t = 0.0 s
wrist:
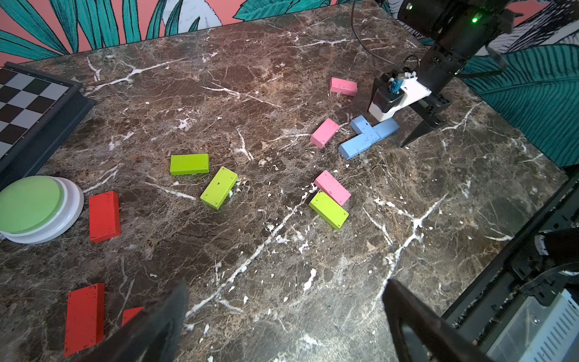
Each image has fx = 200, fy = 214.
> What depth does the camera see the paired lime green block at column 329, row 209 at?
0.330 m
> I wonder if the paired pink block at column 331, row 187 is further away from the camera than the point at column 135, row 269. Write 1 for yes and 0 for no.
1
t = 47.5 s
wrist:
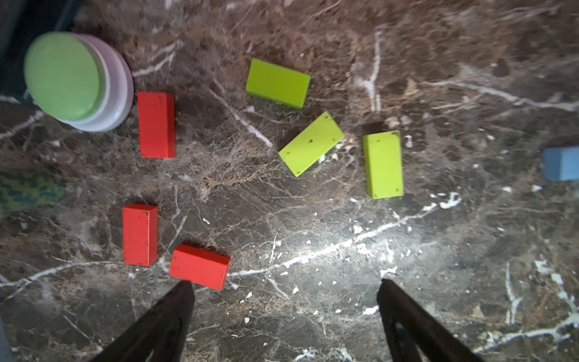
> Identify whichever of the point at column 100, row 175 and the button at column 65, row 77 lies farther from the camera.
the point at column 100, row 175
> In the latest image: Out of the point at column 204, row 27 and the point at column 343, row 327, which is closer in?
the point at column 204, row 27
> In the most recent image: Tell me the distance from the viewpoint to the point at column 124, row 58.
0.210 m
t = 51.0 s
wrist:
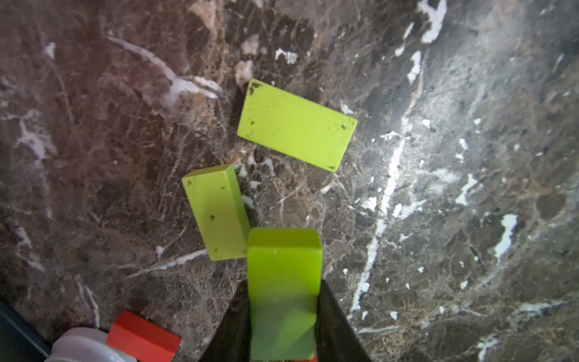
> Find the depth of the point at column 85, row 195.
0.156 m
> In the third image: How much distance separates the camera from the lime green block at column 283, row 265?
0.075 m
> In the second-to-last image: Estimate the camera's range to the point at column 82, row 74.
0.181 m
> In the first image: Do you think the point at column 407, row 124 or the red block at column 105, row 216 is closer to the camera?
the red block at column 105, row 216
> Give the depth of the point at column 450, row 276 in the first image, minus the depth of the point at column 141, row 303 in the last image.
0.140 m
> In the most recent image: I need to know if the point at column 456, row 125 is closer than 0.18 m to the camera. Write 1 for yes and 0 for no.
1
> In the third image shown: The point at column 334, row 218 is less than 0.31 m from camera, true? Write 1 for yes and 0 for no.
1
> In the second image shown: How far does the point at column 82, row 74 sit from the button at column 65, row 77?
0.016 m
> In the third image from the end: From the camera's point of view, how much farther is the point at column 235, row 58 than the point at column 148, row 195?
0.157 m
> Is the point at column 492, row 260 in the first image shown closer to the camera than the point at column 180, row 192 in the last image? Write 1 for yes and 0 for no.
0
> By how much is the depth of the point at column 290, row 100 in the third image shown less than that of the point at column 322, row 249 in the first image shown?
0.212 m
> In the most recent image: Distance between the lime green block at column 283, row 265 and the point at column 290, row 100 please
0.075 m
